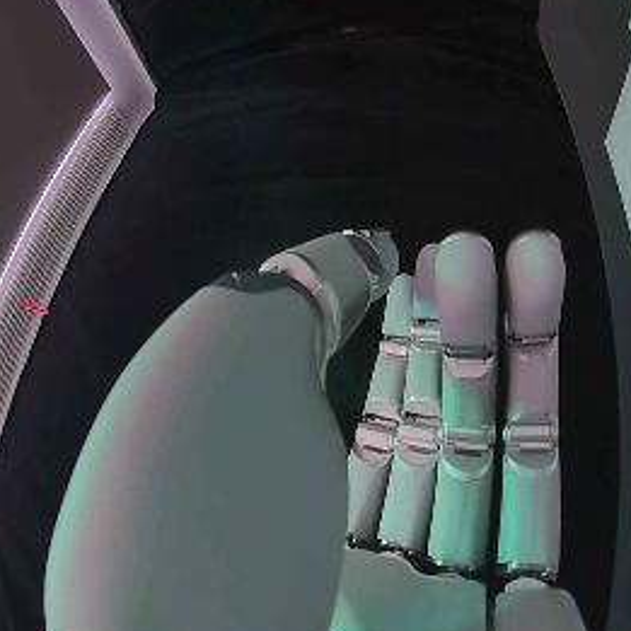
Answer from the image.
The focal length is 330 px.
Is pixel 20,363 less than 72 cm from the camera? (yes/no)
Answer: No.
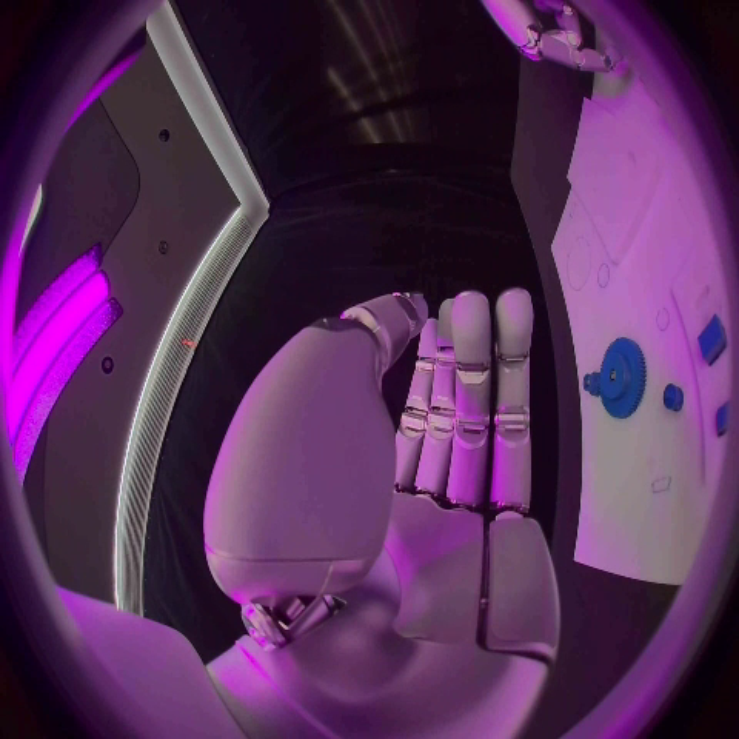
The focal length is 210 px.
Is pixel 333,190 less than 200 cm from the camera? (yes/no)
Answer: Yes.
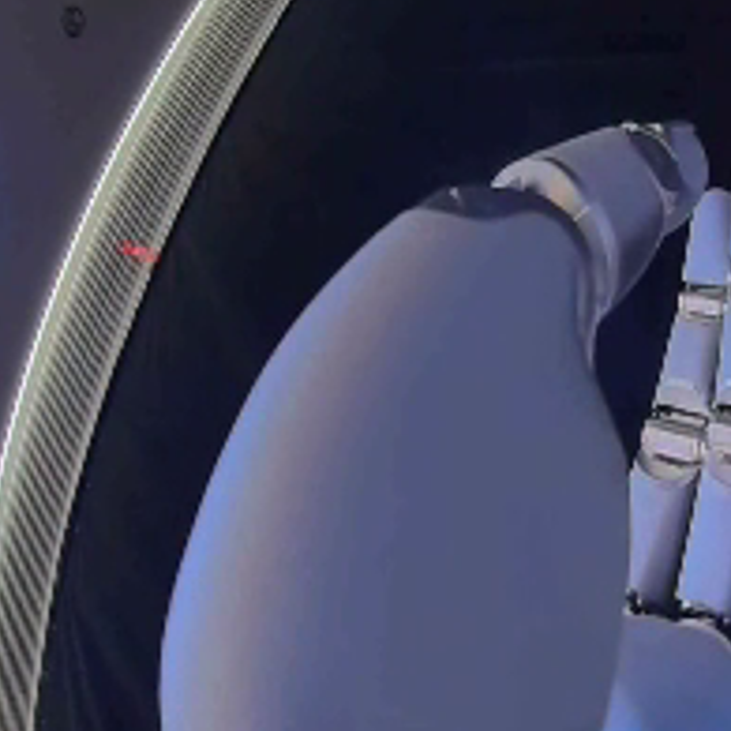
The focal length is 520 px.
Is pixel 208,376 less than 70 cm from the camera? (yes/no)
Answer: No.
